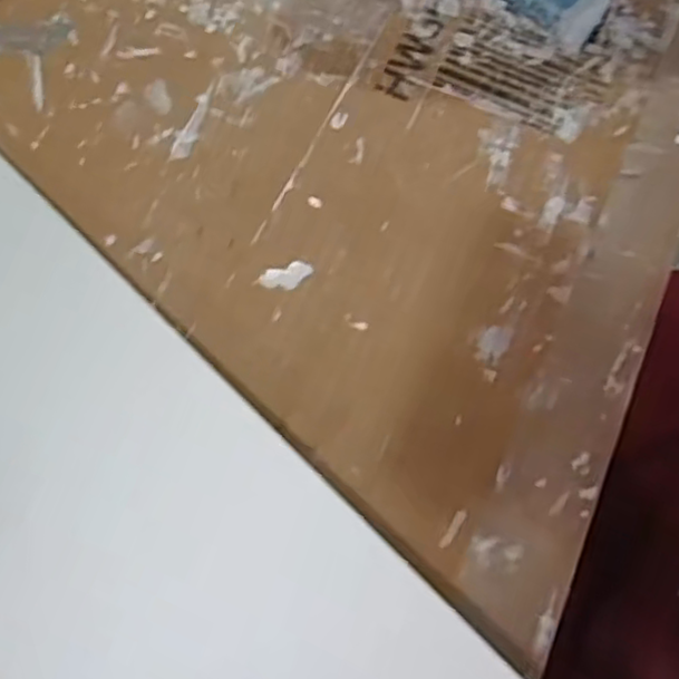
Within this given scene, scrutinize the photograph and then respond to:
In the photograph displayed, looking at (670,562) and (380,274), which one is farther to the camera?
(670,562)

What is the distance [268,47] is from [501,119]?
108 mm

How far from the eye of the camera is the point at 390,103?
0.321 meters

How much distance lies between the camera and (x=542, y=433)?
1.004ft

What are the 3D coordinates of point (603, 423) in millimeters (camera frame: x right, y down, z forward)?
(98, 29, 309)

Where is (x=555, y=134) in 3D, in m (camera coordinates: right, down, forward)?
(0.092, -0.089, 0.326)

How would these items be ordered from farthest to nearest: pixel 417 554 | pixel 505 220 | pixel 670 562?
pixel 670 562
pixel 505 220
pixel 417 554

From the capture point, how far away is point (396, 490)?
0.288 m

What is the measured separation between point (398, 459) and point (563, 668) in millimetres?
209

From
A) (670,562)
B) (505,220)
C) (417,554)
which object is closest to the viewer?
(417,554)

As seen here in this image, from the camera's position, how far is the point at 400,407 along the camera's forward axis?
11.61 inches

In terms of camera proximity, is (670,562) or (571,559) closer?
(571,559)

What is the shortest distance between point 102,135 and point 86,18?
62mm

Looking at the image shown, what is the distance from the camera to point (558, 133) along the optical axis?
32.6cm

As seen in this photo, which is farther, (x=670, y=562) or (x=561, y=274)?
(x=670, y=562)

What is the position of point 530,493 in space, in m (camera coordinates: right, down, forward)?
(0.068, 0.054, 0.301)

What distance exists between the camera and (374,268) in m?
0.305

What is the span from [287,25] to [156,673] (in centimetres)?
26.2

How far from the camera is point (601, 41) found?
33.7cm

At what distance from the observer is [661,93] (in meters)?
0.339

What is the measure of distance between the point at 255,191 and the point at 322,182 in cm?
2.9

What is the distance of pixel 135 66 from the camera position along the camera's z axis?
0.311 meters

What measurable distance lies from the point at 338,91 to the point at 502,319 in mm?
119
